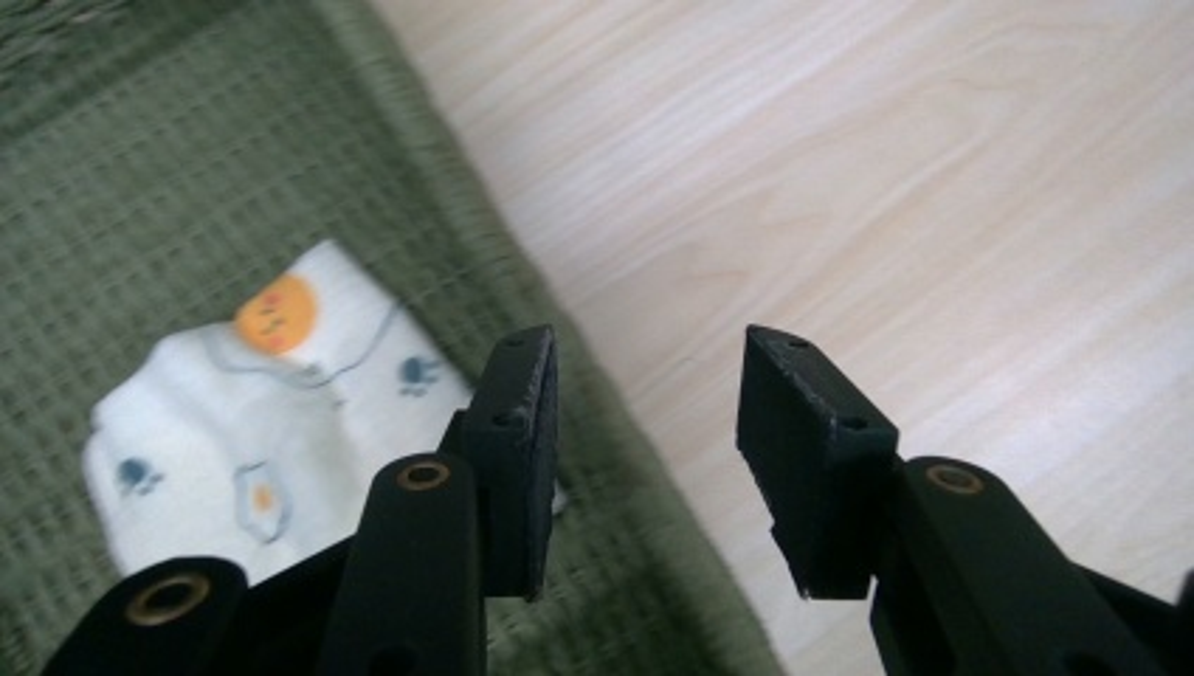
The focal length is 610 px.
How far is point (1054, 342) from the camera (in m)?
0.239
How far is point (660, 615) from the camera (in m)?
0.231
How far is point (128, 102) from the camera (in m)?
0.266
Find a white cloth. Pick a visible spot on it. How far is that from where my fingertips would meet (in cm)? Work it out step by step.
Where the fingertips would meet: pixel (649, 378), depth: about 11.4 cm
White cloth: pixel (252, 429), depth: about 23.3 cm
Forward = object depth - fingertip depth = 23.3 - 11.4 = 11.9 cm
Right of the fingertips: about -14.2 cm
Down from the fingertips: about 2.7 cm
Total distance = sqrt(forward^2 + right^2 + down^2) = sqrt(11.9^2 + (-14.2)^2 + 2.7^2) = 18.7 cm
